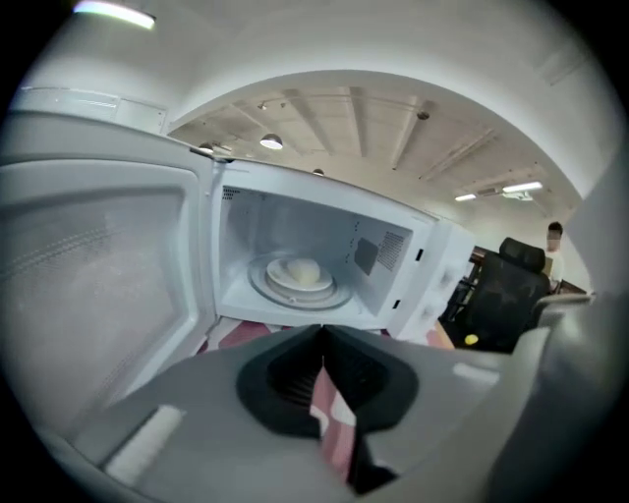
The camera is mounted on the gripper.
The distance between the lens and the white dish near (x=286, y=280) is 0.306 m.
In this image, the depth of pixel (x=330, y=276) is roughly 0.361 m.
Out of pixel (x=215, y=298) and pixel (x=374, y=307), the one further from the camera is pixel (x=374, y=307).
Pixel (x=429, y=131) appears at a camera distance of 2.082 m.
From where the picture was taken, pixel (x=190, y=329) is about 0.142 m away.
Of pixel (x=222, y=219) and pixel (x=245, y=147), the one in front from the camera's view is pixel (x=222, y=219).
